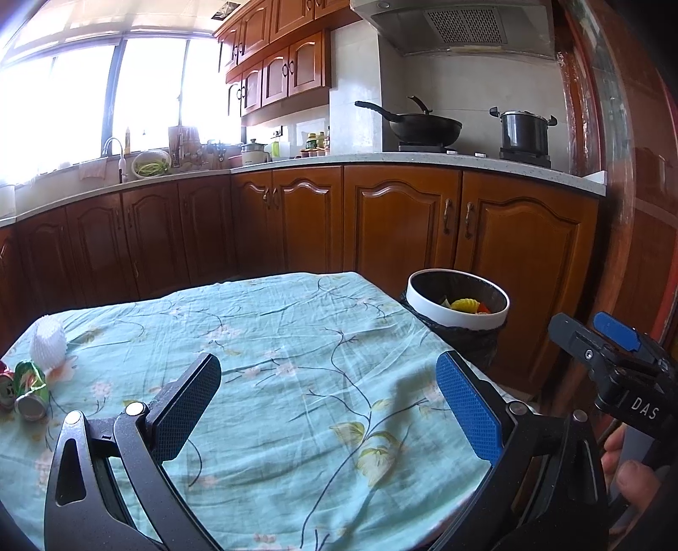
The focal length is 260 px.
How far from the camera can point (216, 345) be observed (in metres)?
0.338

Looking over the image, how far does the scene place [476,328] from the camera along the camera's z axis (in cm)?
35.1

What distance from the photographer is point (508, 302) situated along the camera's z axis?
0.383 meters

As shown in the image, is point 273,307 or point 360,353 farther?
point 273,307

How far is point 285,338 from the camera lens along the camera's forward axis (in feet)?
1.182

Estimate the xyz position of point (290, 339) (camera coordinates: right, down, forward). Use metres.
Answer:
(-0.050, 0.086, 0.360)

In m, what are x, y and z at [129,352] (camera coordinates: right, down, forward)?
(-0.292, 0.110, 0.297)

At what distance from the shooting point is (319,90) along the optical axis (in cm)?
124.7

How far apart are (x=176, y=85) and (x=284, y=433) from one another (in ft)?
8.412

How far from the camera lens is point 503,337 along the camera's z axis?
708 mm

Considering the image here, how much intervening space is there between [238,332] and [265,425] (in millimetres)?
181

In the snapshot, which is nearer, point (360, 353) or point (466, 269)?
point (360, 353)

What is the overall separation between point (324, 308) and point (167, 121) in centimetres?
221.5

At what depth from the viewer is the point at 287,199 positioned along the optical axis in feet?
3.995

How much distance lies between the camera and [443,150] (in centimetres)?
83.7

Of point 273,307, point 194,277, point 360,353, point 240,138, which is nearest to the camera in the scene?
point 360,353

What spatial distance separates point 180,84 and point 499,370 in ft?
9.414

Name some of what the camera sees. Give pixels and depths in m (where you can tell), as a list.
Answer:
- wrinkled pale teal cloth (271, 339): 0.358 m
- red-and-white can (5, 388)
- white foam fruit net (48, 348)
- crushed green can (29, 390)
